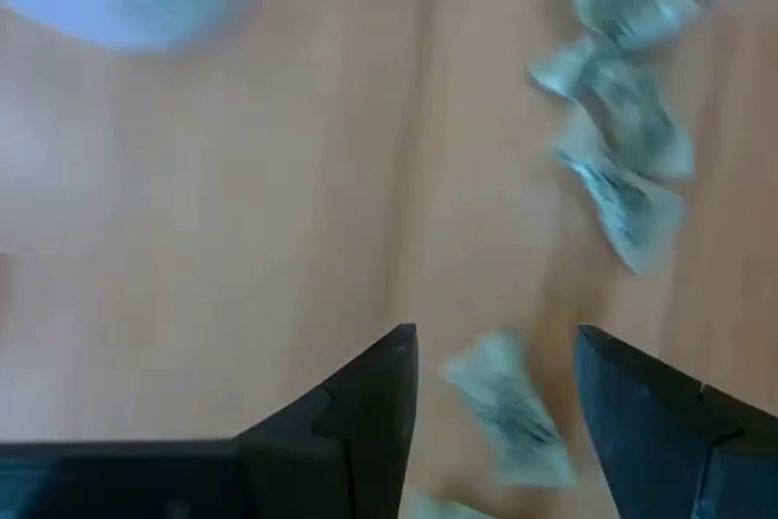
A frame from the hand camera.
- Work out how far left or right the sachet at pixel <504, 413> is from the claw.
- Right 7 millimeters.
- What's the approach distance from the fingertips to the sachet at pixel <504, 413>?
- 38 millimeters.
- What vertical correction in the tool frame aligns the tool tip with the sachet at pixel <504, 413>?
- Down 49 millimeters.
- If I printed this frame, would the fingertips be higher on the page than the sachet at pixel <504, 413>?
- Yes.
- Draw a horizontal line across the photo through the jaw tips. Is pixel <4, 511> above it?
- No.
